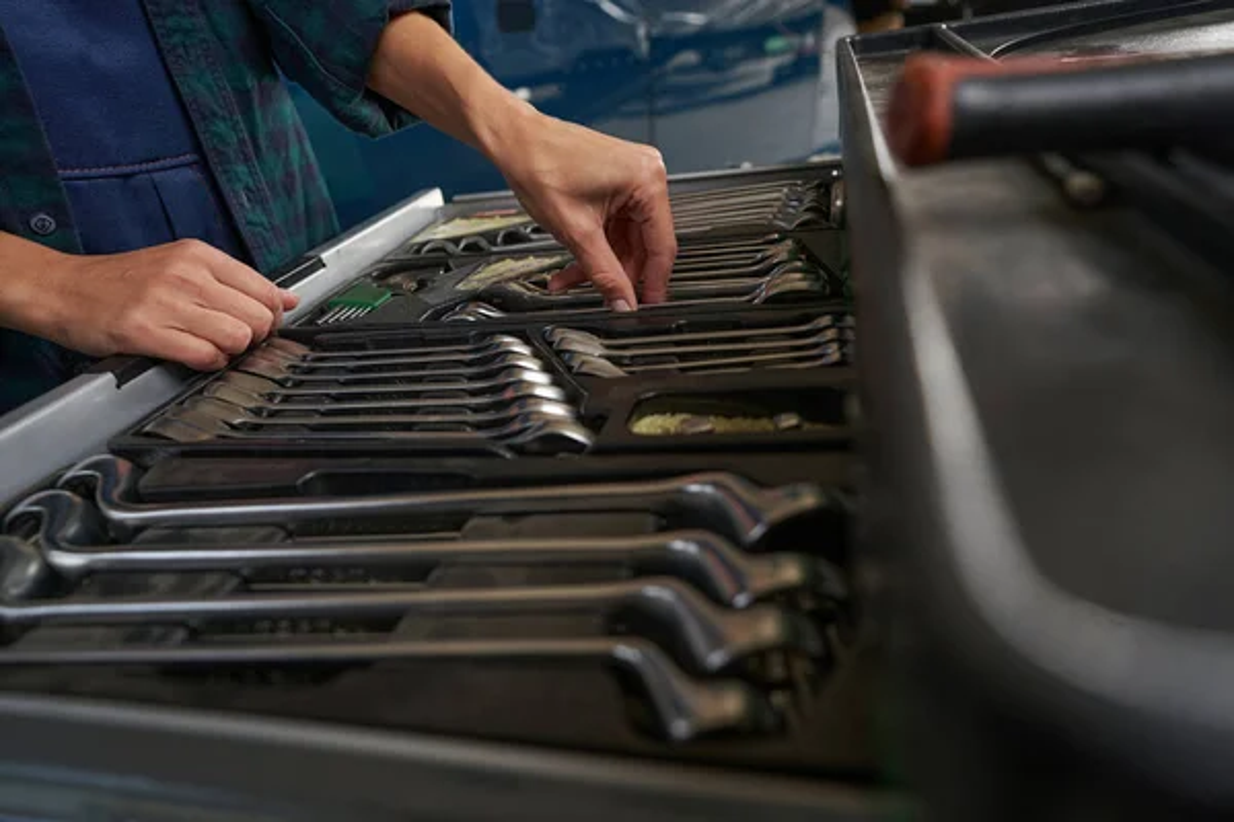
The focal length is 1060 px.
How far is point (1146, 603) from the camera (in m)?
0.26
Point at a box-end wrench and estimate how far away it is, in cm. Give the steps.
Position in the image: (578, 498)
Edge pixels: (60, 486), (838, 510)
Span in pixels = sqrt((838 - 60)^2 + (510 - 486)^2) = 778 px
True span ≈ 28.0 cm
Distance = focal length * true span / span in pixels = 1060 * 28.0 / 778 = 38.1 cm
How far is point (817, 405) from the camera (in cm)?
44.0
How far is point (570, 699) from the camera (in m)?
0.31
